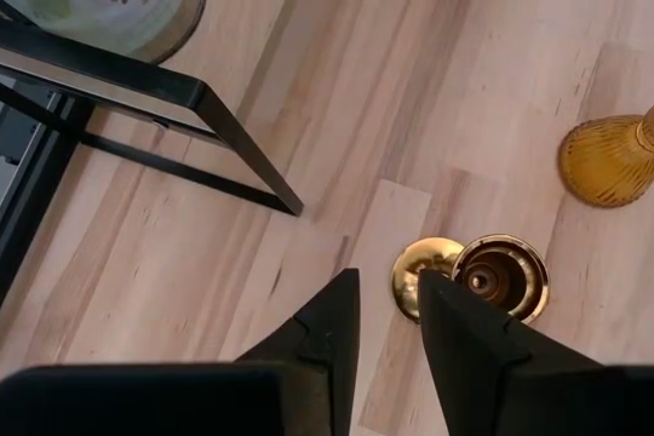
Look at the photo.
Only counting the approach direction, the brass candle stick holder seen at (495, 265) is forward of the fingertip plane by 0.031 metres.
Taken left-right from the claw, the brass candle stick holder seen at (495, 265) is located 0.040 metres right.
